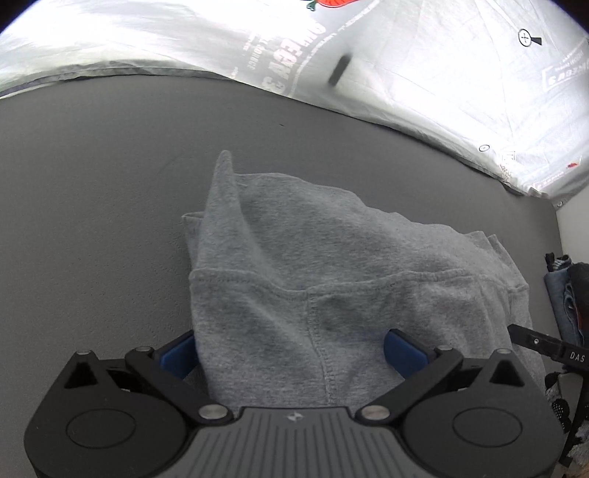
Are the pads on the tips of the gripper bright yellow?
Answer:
No, the pads on the gripper's tips are blue.
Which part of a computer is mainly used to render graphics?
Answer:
The GPU, or graphics card
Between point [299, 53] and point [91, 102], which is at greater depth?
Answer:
Point [299, 53]
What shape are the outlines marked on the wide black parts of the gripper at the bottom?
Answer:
The outlines are rounded ovals.
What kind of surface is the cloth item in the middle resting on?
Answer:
A smooth, dark grey surface
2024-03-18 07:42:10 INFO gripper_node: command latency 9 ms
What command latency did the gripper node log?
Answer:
9 ms
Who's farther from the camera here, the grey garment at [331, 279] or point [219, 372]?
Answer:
The grey garment at [331, 279]
